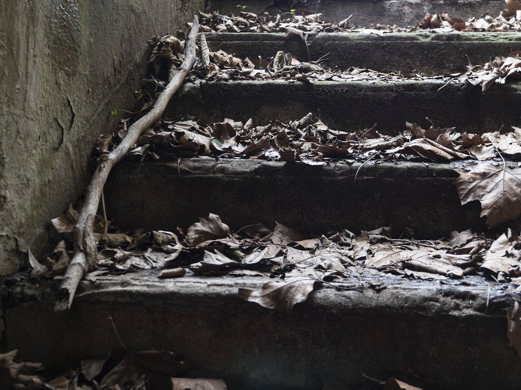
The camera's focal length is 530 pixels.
How far is the bare twig at (101,177) located from the stair step at (345,194)?
Options: 24.8 cm | 6.5 cm | 48.4 cm | 12.7 cm
48.4 cm
